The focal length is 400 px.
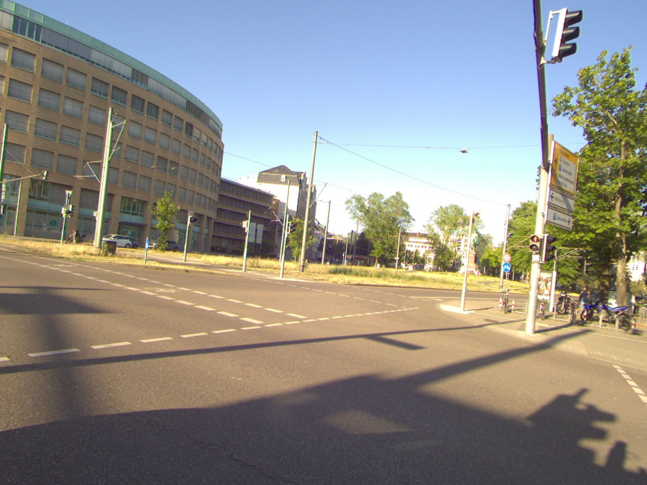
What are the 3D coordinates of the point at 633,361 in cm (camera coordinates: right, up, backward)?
(794, -295, -1032)

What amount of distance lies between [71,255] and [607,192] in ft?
93.9

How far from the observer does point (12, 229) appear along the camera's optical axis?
46557mm

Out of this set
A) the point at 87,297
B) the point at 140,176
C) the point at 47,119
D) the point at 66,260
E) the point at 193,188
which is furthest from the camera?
the point at 193,188

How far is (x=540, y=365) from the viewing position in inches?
313

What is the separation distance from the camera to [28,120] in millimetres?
46895

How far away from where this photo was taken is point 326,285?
22.3 m

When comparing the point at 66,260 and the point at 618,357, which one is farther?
the point at 66,260

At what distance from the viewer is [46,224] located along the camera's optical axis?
161ft

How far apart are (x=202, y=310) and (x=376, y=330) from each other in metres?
4.06

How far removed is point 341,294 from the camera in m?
18.1

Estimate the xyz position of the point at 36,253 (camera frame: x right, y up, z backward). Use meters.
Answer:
(-14.12, -0.54, -19.32)

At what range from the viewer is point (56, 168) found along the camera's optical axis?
161 feet

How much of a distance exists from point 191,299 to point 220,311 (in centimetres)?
162

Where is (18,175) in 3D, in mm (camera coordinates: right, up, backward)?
(-35798, 7527, -46259)

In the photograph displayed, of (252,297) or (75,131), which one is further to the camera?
(75,131)

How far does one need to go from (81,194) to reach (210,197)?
28389 millimetres

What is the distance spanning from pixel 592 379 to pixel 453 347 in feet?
8.12

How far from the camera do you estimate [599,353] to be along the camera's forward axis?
431 inches

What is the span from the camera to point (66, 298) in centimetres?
801

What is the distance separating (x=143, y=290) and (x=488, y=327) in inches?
427

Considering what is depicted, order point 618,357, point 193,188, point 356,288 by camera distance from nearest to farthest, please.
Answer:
point 618,357, point 356,288, point 193,188

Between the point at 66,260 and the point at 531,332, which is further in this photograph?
the point at 66,260
